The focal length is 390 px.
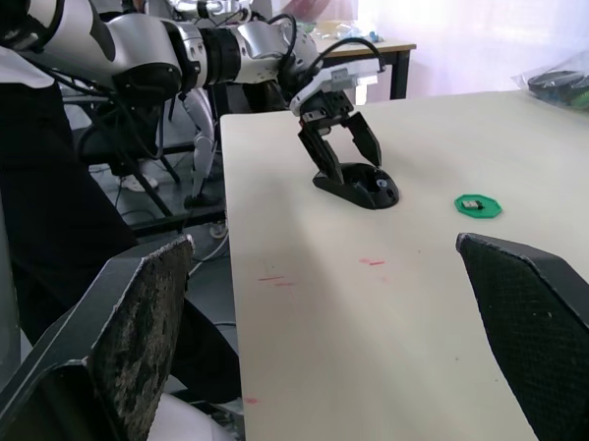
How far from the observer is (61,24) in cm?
30.7

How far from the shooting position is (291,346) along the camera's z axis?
282mm

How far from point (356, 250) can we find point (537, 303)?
30.6 cm

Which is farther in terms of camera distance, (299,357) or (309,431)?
(299,357)

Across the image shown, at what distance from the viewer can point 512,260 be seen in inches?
3.13

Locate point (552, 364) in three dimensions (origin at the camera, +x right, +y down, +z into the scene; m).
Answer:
(0.045, 0.026, 0.068)

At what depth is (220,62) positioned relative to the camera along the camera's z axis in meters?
0.428

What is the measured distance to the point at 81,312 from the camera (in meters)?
0.061

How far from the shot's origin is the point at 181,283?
0.092 m

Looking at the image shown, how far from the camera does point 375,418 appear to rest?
23.0 cm

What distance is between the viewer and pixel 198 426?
1.448 feet

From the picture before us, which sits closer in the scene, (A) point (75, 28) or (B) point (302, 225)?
(A) point (75, 28)

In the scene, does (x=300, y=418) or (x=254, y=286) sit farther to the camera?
(x=254, y=286)

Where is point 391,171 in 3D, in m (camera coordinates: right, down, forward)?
(0.130, -0.066, 0.518)

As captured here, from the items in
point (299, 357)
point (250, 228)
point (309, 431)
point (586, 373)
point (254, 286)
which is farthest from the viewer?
point (250, 228)

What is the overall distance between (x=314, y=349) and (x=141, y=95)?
0.976 ft

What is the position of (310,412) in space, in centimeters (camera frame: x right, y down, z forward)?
(1.0, 11.8, 23.6)

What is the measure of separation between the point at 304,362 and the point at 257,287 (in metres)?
0.092

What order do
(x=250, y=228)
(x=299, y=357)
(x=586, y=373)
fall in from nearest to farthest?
(x=586, y=373)
(x=299, y=357)
(x=250, y=228)

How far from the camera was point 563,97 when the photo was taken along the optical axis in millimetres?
734

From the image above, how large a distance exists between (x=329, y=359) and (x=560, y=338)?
219mm

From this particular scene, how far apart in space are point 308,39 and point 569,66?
63.3 centimetres

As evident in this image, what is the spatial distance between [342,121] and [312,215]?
5.25 inches
